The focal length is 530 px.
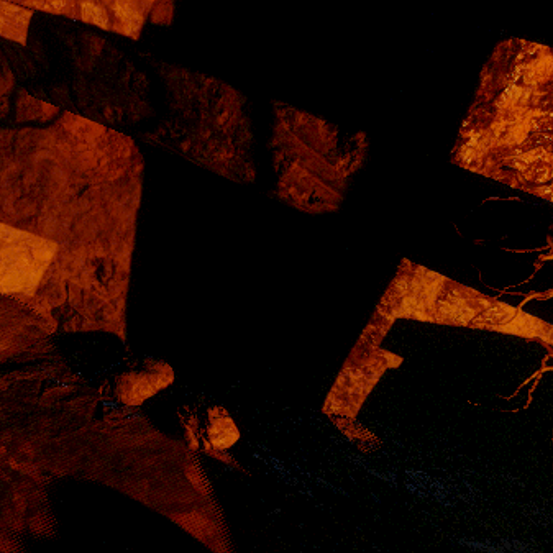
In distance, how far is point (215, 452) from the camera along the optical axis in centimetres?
164

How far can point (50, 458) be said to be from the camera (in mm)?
1373

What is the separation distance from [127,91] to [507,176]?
46.4 inches

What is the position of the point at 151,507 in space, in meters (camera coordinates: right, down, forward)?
(-0.33, 0.61, 1.35)

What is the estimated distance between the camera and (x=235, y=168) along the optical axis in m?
1.44

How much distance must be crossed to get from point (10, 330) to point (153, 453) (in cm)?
67

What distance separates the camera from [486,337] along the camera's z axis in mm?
1960

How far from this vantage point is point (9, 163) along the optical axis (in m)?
1.67

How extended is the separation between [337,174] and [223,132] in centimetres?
33

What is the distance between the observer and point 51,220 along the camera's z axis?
1.76m

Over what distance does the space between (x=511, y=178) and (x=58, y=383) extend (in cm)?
156

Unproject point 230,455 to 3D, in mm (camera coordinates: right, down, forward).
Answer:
(-155, 571, 1675)

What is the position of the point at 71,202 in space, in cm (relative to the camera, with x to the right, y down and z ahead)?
(-72, -26, 177)

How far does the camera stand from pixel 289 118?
1348mm

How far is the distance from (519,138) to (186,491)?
1.42 meters

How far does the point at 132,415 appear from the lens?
1637 millimetres

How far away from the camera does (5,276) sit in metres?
1.76

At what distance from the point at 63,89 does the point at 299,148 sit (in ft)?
2.61
